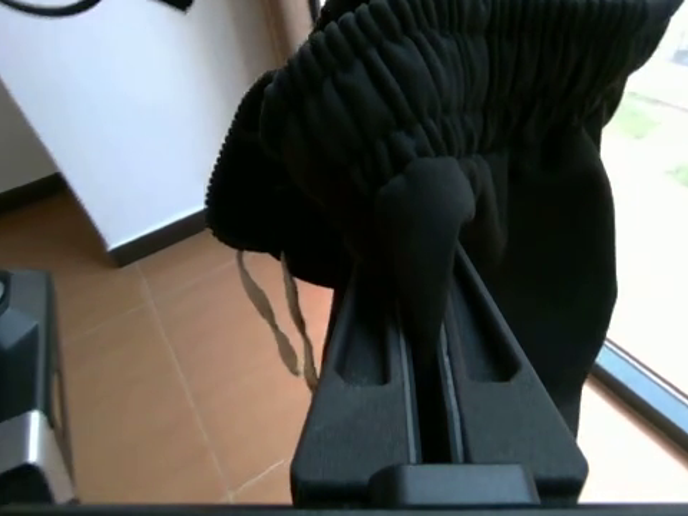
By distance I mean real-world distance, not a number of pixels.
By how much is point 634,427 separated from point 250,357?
41.31 inches

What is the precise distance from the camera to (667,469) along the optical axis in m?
0.975

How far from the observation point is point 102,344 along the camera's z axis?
5.058 feet

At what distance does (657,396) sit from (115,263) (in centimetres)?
185.5

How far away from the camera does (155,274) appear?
5.805 ft

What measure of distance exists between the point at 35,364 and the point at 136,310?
1.284 meters

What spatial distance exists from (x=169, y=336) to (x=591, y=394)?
4.143 ft

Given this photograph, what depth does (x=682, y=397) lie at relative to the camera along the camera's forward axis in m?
1.066

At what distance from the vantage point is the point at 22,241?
79.93 inches

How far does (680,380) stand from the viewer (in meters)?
1.106

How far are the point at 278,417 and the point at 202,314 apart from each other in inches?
19.79

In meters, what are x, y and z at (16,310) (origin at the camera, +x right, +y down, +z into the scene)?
(-0.326, 0.052, 0.478)

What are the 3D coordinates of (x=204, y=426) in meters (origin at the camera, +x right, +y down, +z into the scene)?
(-0.377, 0.459, 1.275)

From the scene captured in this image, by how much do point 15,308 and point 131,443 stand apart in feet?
3.105

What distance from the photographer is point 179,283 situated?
1718 mm

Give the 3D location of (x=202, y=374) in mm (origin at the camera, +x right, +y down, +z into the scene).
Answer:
(-419, 350, 1404)

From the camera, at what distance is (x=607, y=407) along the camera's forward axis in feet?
3.602

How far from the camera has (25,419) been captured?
39.2 centimetres
